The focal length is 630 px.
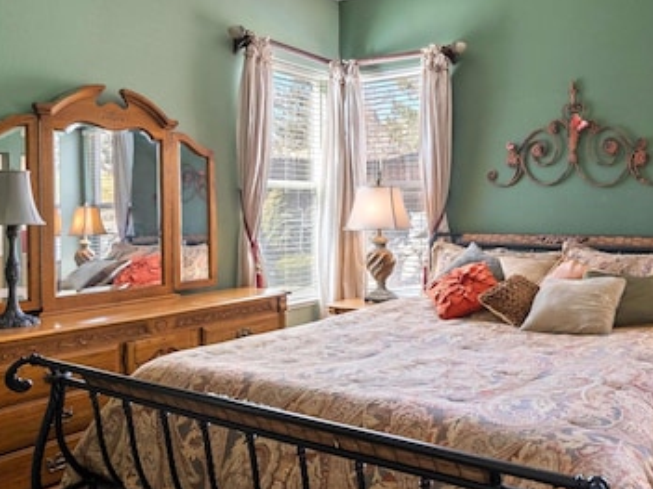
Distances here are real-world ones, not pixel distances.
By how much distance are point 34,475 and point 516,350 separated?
1.77 meters

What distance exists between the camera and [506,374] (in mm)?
2145

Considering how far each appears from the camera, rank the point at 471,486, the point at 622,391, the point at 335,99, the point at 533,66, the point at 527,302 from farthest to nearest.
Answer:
the point at 335,99 > the point at 533,66 > the point at 527,302 > the point at 622,391 > the point at 471,486

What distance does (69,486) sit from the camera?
8.14 ft

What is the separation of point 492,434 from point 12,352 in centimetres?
211

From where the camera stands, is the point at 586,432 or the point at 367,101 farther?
the point at 367,101

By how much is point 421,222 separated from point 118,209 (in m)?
2.12

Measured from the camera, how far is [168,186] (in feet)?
12.8

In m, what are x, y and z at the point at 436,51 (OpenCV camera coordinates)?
(0.77, -1.37, 4.30)

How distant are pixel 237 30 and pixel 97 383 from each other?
266cm

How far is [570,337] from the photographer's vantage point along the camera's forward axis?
107 inches

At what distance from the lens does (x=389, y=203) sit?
4314 mm

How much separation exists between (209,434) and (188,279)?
201 cm

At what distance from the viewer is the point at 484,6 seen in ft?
13.9

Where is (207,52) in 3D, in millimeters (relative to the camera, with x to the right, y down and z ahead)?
(-739, -1229, 4139)

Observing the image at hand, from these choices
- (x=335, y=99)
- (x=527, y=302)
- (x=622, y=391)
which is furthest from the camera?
(x=335, y=99)

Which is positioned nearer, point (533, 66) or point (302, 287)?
point (533, 66)

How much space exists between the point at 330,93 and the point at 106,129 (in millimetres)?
1837

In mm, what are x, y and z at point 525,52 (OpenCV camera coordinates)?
(1342, -1299, 4039)

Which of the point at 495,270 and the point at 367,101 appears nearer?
the point at 495,270

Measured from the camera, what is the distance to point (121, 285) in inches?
145

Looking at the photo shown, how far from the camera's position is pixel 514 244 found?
13.2 ft

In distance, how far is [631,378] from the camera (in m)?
1.99
